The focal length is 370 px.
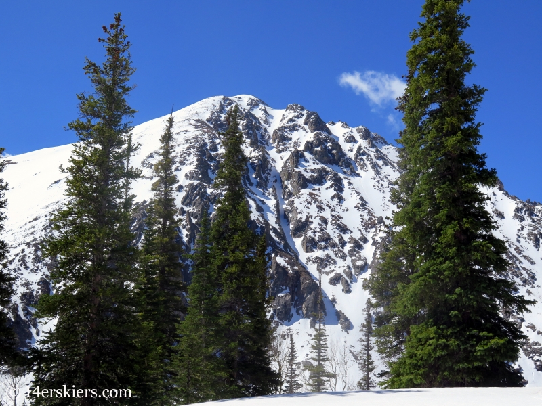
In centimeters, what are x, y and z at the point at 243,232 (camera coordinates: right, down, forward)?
(-149, 160, 2041)

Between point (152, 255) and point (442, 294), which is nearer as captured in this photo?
point (442, 294)

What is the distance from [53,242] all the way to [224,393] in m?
11.0

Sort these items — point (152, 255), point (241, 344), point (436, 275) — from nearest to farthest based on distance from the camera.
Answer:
point (436, 275) < point (241, 344) < point (152, 255)

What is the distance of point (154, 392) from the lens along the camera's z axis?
1525 centimetres

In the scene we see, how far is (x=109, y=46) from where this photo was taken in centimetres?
1683

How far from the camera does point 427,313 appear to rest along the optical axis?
12188 millimetres

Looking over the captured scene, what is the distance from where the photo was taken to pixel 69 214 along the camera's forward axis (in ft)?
47.1

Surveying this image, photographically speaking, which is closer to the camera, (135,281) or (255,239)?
(135,281)

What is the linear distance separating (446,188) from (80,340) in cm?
1357

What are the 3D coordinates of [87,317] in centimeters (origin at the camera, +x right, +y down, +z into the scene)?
(-669, 417, 1368)

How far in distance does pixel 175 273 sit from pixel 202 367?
25.3 ft

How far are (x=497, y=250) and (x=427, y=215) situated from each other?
2.24 metres

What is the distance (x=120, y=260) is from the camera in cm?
1470

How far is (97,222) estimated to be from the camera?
48.9ft

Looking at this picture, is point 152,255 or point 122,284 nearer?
point 122,284

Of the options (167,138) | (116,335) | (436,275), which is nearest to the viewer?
(436,275)

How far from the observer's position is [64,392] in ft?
42.5

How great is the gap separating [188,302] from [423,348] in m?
14.2

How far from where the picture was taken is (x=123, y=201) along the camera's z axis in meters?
16.0

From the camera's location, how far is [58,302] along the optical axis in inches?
518

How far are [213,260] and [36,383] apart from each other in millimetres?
10250

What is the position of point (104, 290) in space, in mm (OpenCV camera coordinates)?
(-6014, 3172, 13555)
